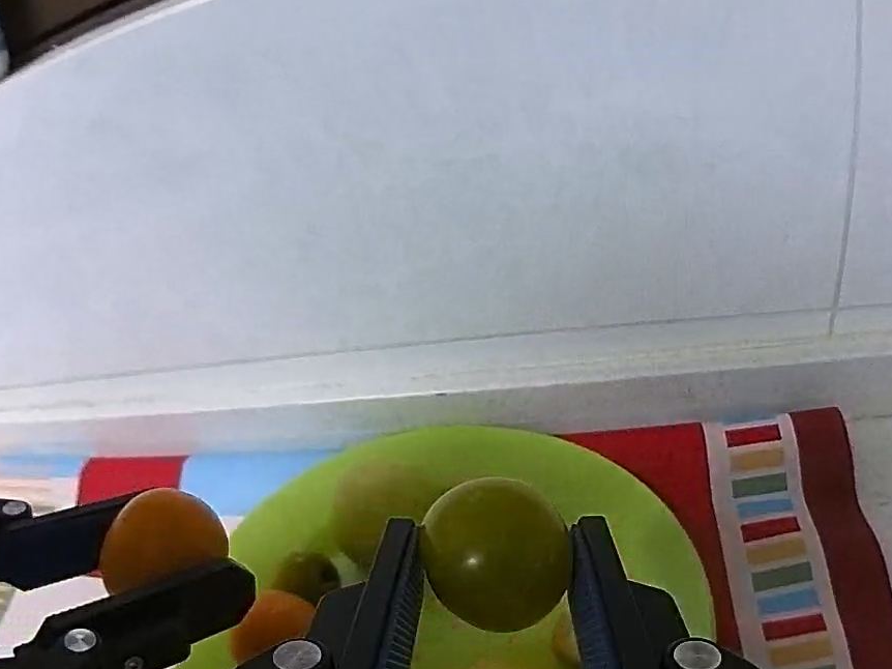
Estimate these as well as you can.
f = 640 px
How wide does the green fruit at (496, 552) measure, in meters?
Roughly 0.029 m.

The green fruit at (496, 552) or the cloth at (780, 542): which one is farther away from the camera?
The farther one is the cloth.

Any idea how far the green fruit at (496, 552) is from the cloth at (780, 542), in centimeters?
About 19.8 cm.

